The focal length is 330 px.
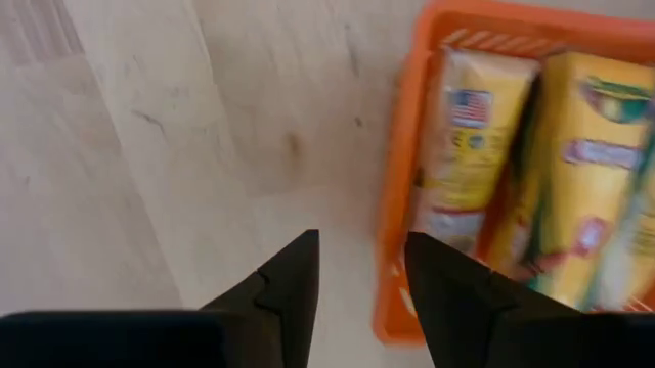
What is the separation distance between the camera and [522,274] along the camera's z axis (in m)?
0.12

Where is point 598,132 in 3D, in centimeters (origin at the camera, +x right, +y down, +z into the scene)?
(8.8, -1.8, 10.7)

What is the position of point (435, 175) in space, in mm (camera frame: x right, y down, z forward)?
(39, -4, 121)

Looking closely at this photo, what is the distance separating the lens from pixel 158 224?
0.15m

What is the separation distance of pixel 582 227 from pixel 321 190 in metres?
0.10

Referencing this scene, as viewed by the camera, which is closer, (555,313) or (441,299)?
(555,313)

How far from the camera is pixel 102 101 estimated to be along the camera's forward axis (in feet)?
0.44

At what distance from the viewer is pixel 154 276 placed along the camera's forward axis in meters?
0.16

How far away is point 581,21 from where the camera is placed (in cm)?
10.3

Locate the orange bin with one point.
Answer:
(394,225)

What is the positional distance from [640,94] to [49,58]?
212mm

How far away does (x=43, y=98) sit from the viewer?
0.13 meters

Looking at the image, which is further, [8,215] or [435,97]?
[8,215]

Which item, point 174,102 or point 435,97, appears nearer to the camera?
point 435,97

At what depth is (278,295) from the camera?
0.207 ft

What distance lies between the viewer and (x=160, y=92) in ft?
0.45

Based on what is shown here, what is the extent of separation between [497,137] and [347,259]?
0.09 meters

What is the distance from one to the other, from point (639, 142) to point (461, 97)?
60mm
